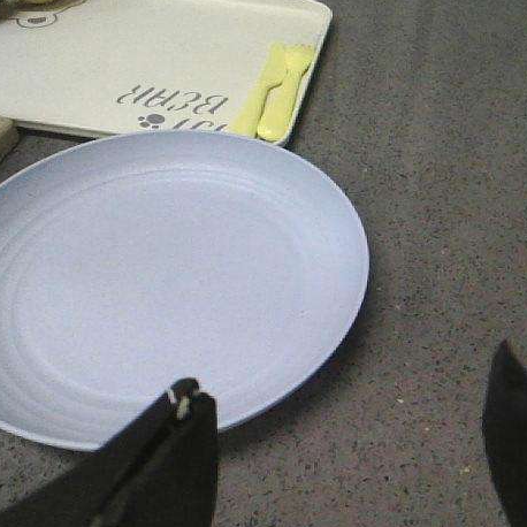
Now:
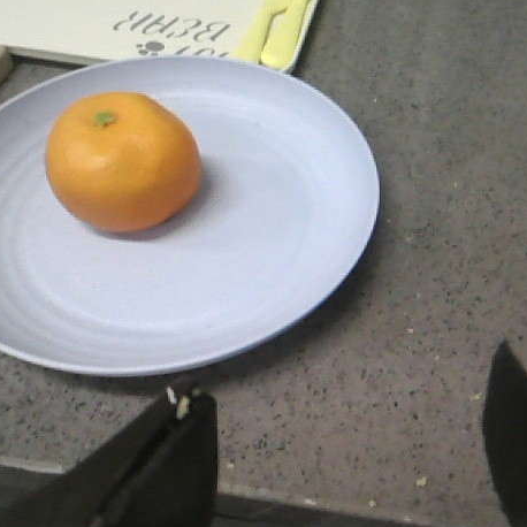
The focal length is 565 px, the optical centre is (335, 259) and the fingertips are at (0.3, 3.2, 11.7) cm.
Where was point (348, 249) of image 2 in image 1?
[339, 319]
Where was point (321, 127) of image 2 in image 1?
[314, 197]
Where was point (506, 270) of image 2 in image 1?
[494, 339]
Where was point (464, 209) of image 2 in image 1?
[452, 277]
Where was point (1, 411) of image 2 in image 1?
out of view
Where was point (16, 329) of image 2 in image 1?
[13, 404]
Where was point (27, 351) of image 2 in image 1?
[22, 427]
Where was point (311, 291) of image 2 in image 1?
[303, 362]
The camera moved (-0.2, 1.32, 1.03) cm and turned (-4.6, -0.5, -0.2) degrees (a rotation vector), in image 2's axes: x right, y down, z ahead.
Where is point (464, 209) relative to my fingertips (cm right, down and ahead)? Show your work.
In image 1: (452, 277)
Lens distortion: small
With the camera's turn undone = (452, 277) rotated by (4.6, 0.5, 0.2) degrees = (457, 232)
Shift in y = 232 − 209 = 23 px
Pixels from centre = 232 − 259 = -27 px
Depth = (focal length × move down − pixels from centre × move ahead) / shift = (565 × 1.32 − (-27) × 1.03) / 23 = (745.8 − (-27.81)) / 23 = 773.61 / 23 = 33.6 cm
Right of the camera = (x − centre x) × depth / focal length = (464 − 335) × 33.6 / 565 = 7.7 cm
Down from the camera = (y − centre y) × depth / focal length = (209 − 259) × 33.6 / 565 = -3.0 cm
From the fingertips = (right, down, depth) − fingertips = (7.7, -3.0, 33.6) − (0.3, 3.2, 11.7) = (7.4, -6.2, 21.9) cm
Between the fingers? no
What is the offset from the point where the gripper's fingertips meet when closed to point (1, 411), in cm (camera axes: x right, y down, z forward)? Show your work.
In image 1: out of view, so can't triangulate
Depth ≈ 25.0 cm
Right of the camera ≈ -14.6 cm
Down from the camera ≈ 6.6 cm
From the fingertips = (right, down, depth) − fingertips = (-14.6, 6.6, 25.0) − (0.3, 3.2, 11.7) = (-14.9, 3.4, 13.3) cm
Between the fingers? no
